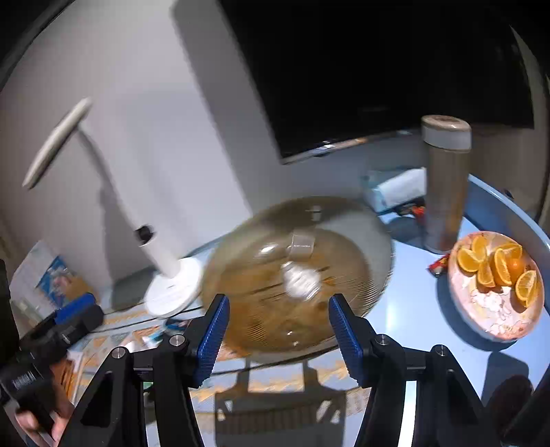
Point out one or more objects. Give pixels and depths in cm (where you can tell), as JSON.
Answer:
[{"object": "tissue pack", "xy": [395, 187], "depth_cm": 33.8}, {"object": "clear correction-tape dispenser", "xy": [302, 244]}, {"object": "large ribbed amber glass bowl", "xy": [261, 330]}, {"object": "tall metal flask", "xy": [445, 186], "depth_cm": 20.0}, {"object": "white desk lamp", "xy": [165, 272], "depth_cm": 41.0}]

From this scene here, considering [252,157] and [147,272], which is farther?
[147,272]

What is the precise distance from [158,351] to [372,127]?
0.34 meters

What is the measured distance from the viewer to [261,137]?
352mm

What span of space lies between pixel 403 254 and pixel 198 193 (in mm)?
395

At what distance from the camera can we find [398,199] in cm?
34.7

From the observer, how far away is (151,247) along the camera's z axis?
0.37 metres

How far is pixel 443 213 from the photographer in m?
0.23

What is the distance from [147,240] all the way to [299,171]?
33.4 cm

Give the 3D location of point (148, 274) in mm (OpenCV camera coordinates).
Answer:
(-348, 84, 493)

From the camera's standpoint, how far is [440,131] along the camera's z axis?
6.36 inches

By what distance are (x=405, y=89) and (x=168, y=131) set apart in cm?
41.3

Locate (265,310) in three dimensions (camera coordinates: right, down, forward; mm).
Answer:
(-17, 98, 299)

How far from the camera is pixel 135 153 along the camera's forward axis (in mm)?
327

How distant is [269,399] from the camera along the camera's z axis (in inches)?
7.86

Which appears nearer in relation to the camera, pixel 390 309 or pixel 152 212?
pixel 390 309

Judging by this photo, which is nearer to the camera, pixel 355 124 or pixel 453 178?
pixel 453 178

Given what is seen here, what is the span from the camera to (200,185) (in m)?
0.39
